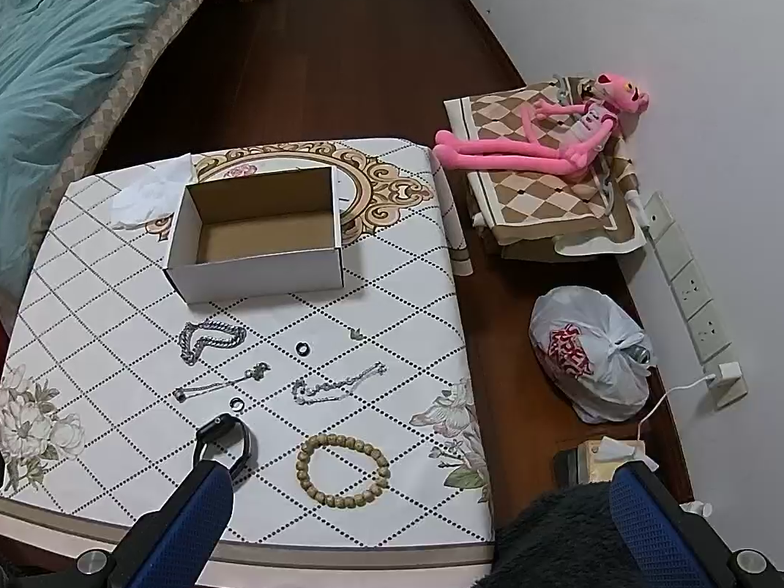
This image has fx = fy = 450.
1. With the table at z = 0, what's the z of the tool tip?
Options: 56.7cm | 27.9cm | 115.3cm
27.9cm
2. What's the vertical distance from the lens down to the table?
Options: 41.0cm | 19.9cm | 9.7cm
41.0cm
